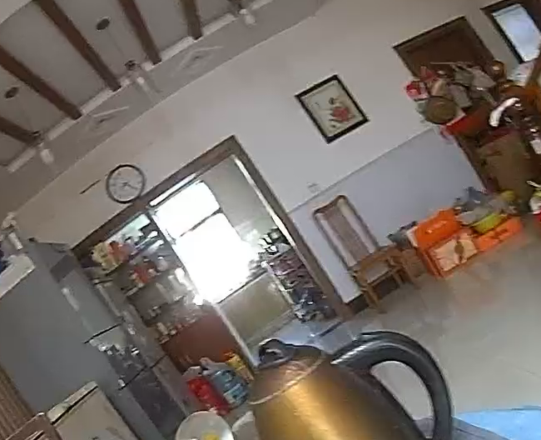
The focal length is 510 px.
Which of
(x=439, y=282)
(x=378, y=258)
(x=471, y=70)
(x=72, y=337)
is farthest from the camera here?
(x=471, y=70)

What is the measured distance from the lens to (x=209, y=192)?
4.986 metres

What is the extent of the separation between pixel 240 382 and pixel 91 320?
170.1 centimetres

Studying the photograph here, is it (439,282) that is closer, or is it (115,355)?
(115,355)

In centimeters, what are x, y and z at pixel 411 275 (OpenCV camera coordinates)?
(126.2, 47.1, 446.5)

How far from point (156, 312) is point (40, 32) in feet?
9.220

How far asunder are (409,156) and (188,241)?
2283 mm

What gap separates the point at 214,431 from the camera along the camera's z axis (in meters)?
2.568

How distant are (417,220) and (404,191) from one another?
30.6 centimetres

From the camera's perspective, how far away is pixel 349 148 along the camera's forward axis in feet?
15.996

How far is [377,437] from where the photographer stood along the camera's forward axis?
45.3cm

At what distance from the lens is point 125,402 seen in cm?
276.7

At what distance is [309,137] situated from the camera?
4.874m

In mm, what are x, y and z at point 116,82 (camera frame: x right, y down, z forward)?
(-1228, -1159, 3930)

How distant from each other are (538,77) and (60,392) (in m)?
3.451

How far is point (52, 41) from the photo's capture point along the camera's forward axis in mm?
2930

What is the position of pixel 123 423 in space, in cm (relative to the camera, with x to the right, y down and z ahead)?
(-82.5, 107.2, 256.0)

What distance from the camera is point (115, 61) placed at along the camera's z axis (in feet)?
12.143

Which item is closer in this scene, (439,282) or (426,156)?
(439,282)

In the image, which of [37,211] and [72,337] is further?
[37,211]

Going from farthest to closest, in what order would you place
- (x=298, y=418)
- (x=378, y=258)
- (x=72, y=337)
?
(x=378, y=258), (x=72, y=337), (x=298, y=418)

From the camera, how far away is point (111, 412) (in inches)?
98.41

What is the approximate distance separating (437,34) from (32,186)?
4.238 meters
